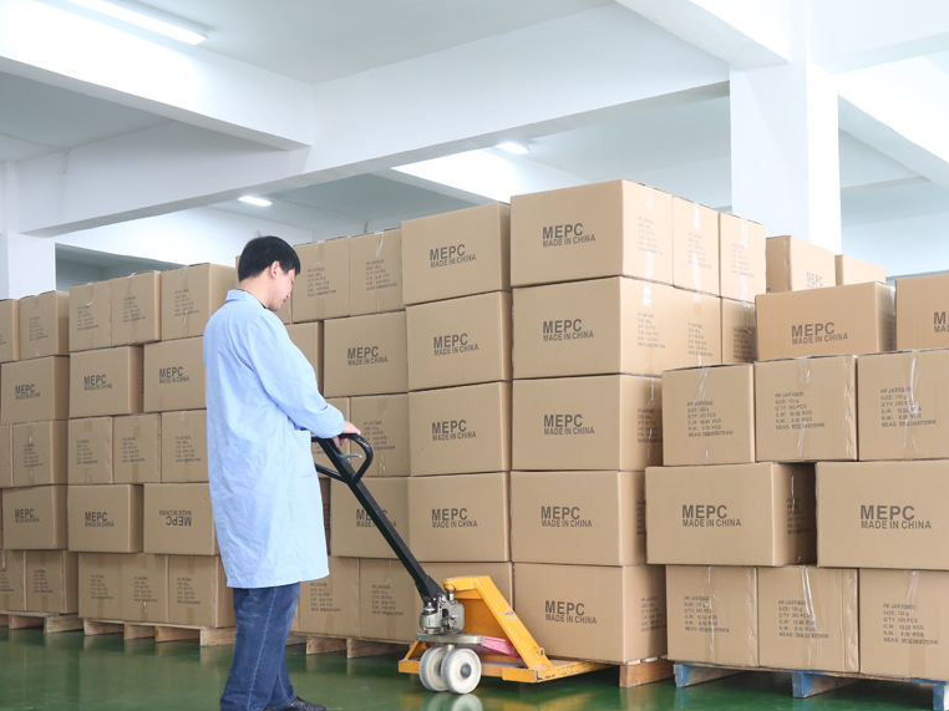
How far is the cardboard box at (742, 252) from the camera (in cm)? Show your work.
Opposite edges: (742, 218), (742, 301)
True size ≈ 38.1 cm
Apparent size = 301 − 218 = 83 px
Focal length ≈ 1170 px
Depth = focal length × true size ÷ apparent size = 1170 × 38.1 ÷ 83 = 537.1 cm
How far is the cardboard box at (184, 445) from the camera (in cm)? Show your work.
Opposite edges: (184, 410), (184, 482)
True size ≈ 39.3 cm
Apparent size = 482 − 410 = 72 px
Depth = focal length × true size ÷ apparent size = 1170 × 39.3 ÷ 72 = 638.6 cm
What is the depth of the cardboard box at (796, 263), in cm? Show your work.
Opposite edges: (765, 263), (835, 263)
True size ≈ 33.5 cm
Apparent size = 835 − 765 = 70 px
Depth = focal length × true size ÷ apparent size = 1170 × 33.5 ÷ 70 = 559.9 cm
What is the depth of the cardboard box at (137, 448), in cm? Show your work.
Opposite edges: (137, 414), (137, 483)
True size ≈ 39.9 cm
Apparent size = 483 − 414 = 69 px
Depth = focal length × true size ÷ apparent size = 1170 × 39.9 ÷ 69 = 676.6 cm
